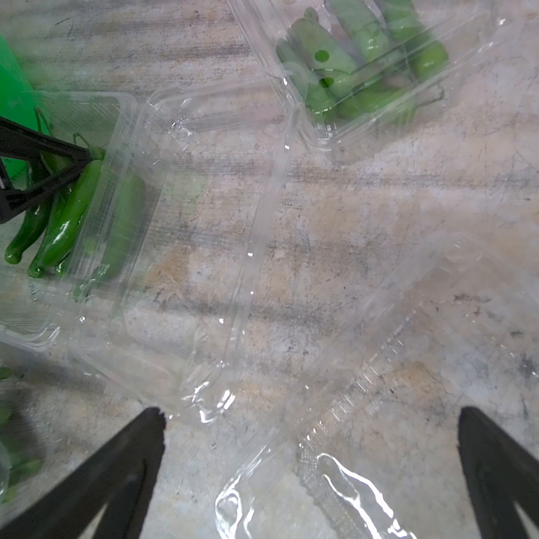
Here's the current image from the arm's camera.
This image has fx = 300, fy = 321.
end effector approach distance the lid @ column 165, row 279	0.145 m
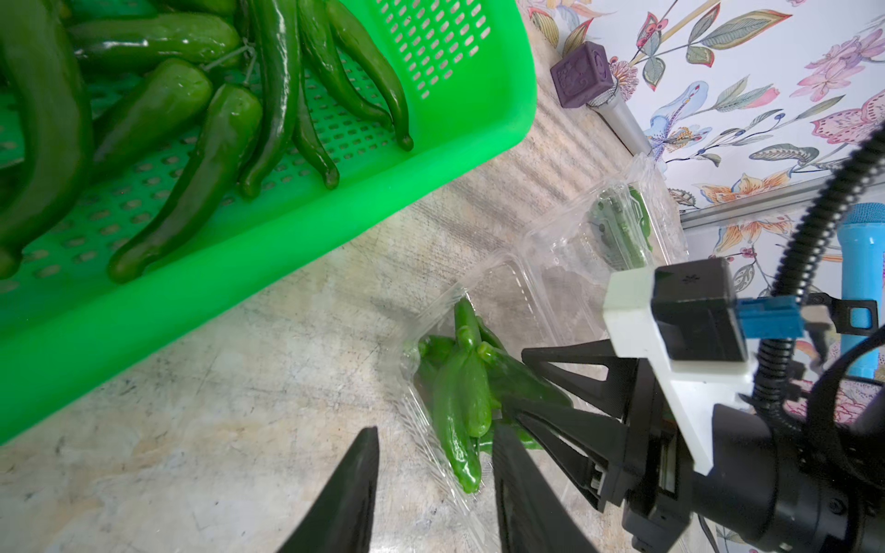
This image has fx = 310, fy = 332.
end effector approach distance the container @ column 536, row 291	0.225 m
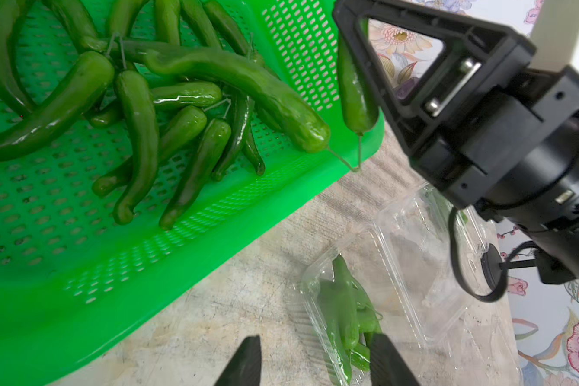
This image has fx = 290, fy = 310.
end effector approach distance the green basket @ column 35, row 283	0.062 m
